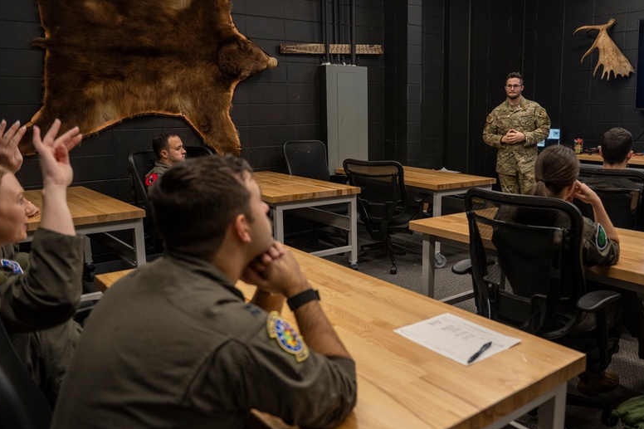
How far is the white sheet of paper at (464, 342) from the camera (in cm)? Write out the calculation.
Endpoints: (394, 330), (519, 341)
Physical size ≈ 32.5 cm
Apparent size = sqrt((519 - 394)^2 + (341 - 330)^2) = 125 px
Focal length ≈ 560 px
Depth = focal length * physical size / apparent size = 560 * 32.5 / 125 = 145.6 cm
